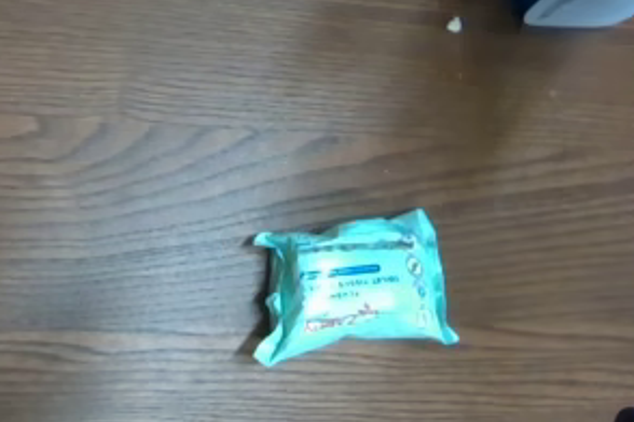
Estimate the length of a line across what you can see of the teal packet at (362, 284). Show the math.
Physical size: about 10.9 cm
Edge pixels: (267, 296), (443, 275)
Size in the image = sqrt((443 - 267)^2 + (296 - 275)^2) = 177 px
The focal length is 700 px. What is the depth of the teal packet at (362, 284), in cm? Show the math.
Depth = focal length * physical size / size in the image = 700 * 10.9 / 177 = 43.1 cm
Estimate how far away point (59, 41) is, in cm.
41.8
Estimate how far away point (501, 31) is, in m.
0.494
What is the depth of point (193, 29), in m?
0.440
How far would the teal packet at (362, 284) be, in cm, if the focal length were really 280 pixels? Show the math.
Depth = focal length * physical size / size in the image = 280 * 10.9 / 177 = 17.2 cm
